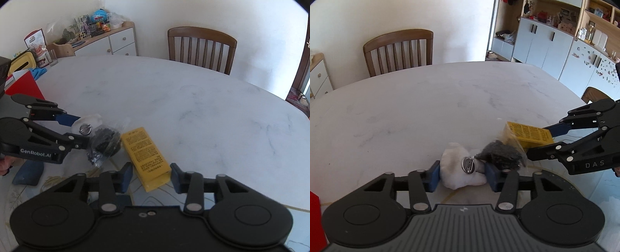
Q: Which one is less deep in the scene, the round metal pin near (x=468, y=164) or the white marble table near (x=426, y=109)? Answer in a sentence.
A: The nearer to the camera, of the round metal pin near (x=468, y=164) and the white marble table near (x=426, y=109), is the round metal pin.
Q: how far the point at (x=471, y=95) from the white marble table near (x=426, y=109)
Answer in a sentence.
A: The actual distance between the point at (x=471, y=95) and the white marble table near (x=426, y=109) is close to 0.093 m.
Q: Looking at this photo, what's the depth of the point at (x=471, y=95)? Answer in a sentence.
A: The distance between the camera and the point at (x=471, y=95) comes out to 0.280 m.
Q: Straight-line distance, the round metal pin near (x=468, y=164) to the point at (x=428, y=140)? Answer in a sentence.
A: Going straight from the round metal pin near (x=468, y=164) to the point at (x=428, y=140) covers 0.080 m.
Q: Which one is more in the foreground, the point at (x=419, y=120) or the point at (x=348, y=77)? Answer in a sentence.
A: Between the point at (x=419, y=120) and the point at (x=348, y=77), the one that comes first in depth is the point at (x=419, y=120).
Q: How far away does the point at (x=428, y=140) sit from the point where this was shot? Answer in a sentence.
A: The point at (x=428, y=140) has a depth from the camera of 0.198 m.
